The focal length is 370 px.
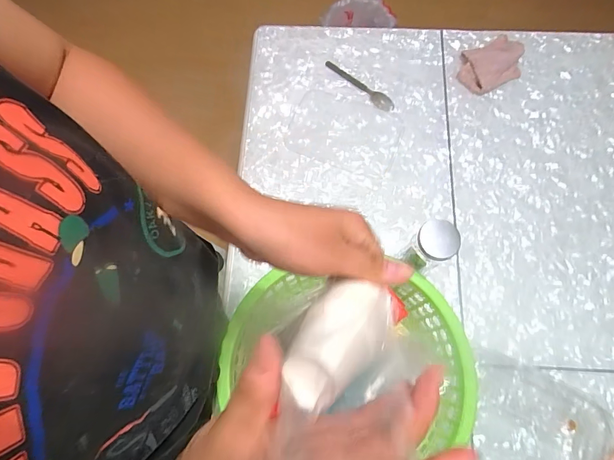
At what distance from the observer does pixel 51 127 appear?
0.660 feet

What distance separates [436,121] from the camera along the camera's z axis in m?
0.70

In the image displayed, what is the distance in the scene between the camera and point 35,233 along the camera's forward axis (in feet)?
0.59

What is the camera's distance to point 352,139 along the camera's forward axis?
0.68 meters

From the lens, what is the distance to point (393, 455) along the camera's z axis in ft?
0.61

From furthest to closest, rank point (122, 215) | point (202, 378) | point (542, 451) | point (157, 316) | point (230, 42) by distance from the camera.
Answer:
point (230, 42) > point (542, 451) > point (202, 378) > point (157, 316) > point (122, 215)

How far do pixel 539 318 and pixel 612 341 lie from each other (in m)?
0.11

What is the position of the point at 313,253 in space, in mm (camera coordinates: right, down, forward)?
(5, 17, 256)

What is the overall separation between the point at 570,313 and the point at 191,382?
1.930 feet

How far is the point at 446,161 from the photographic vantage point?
26.59 inches

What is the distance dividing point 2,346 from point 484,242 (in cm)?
64.3

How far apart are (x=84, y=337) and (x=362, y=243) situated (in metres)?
0.19

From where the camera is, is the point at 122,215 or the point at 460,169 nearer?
the point at 122,215

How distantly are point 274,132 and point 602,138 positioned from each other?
2.003ft

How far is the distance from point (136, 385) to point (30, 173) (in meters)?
0.17

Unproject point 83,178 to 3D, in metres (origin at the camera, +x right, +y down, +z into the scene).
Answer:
(-0.127, -0.029, 0.207)

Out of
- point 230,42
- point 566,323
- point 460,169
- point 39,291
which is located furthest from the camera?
point 230,42

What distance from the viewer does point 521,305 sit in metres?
0.59

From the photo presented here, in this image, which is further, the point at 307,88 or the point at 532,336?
the point at 307,88

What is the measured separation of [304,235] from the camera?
0.26 metres

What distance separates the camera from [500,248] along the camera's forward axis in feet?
2.05

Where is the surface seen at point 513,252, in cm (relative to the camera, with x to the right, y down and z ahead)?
(35.2, 3.8, 62.3)

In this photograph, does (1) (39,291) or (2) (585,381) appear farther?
(2) (585,381)
